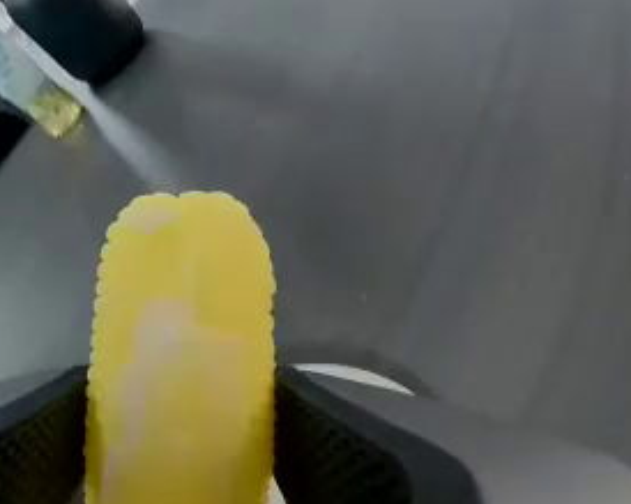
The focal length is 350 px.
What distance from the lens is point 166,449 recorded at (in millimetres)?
72

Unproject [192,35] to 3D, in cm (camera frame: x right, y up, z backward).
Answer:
(-14.7, 29.1, -39.4)

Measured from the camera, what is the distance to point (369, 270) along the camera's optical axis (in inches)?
9.24

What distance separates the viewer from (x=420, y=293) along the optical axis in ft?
0.729

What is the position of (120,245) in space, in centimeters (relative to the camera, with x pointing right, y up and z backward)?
(-4.7, 0.1, -7.7)

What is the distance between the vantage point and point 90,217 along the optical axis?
1.060 feet

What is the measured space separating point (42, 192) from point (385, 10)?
1.565ft

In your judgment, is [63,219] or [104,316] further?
[63,219]

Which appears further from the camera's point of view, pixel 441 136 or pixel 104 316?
pixel 441 136

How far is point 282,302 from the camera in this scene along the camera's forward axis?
238 millimetres

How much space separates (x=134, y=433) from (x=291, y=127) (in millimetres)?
269

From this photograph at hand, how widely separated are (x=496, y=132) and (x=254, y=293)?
0.752ft

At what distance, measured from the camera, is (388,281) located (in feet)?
0.753

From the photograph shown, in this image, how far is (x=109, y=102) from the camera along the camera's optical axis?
39.8 cm

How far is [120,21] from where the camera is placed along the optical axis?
13.97 inches

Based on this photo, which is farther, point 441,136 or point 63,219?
point 63,219

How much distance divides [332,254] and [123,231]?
0.580ft
